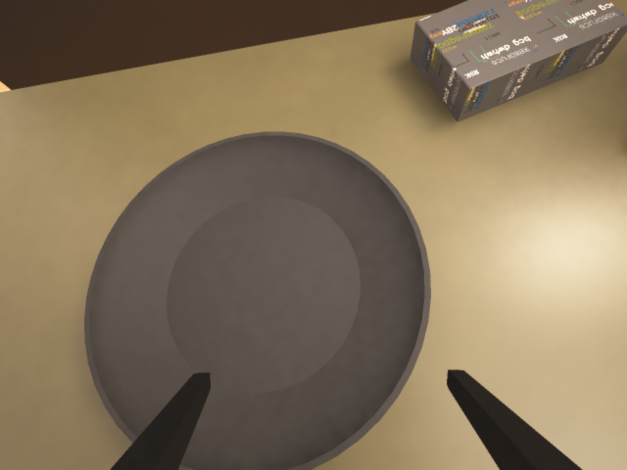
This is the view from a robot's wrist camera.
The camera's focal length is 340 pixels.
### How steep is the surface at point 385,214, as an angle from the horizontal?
37°

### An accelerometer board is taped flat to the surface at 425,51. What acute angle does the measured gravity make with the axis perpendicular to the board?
90°

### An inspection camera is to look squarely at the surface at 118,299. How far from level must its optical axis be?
54°

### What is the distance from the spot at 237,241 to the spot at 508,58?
23.5 centimetres

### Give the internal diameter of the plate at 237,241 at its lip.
21.3 centimetres

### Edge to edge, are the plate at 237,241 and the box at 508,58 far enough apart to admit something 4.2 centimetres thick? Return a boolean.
true

